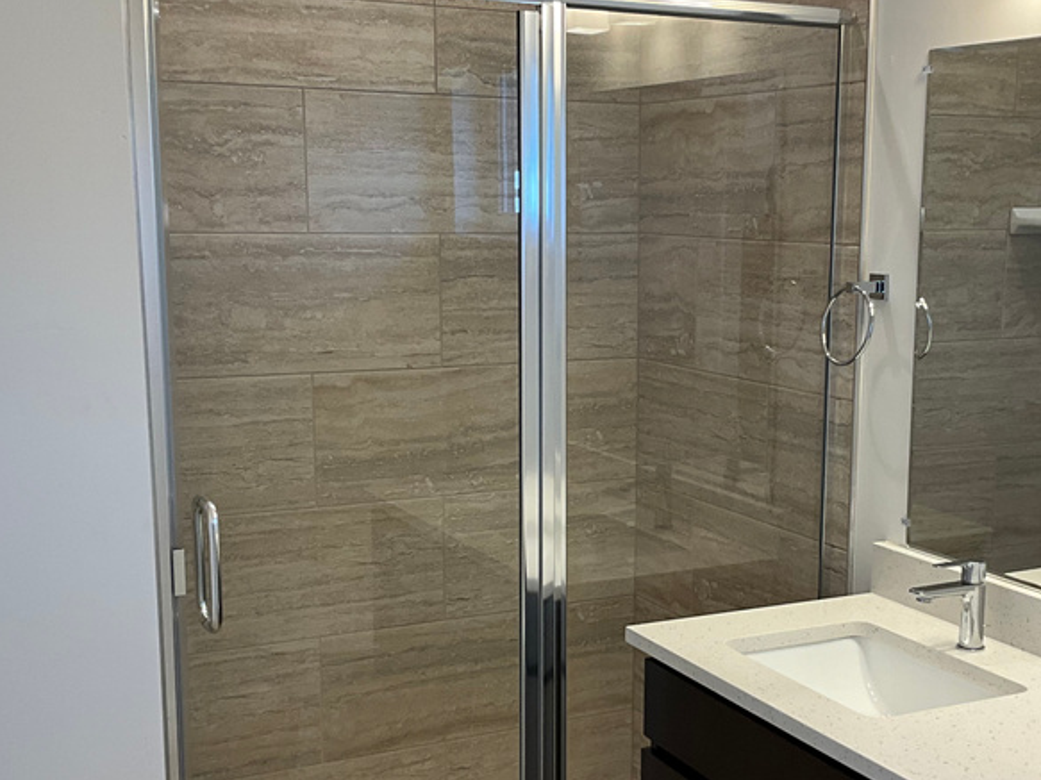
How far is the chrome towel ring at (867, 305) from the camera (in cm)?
290.3
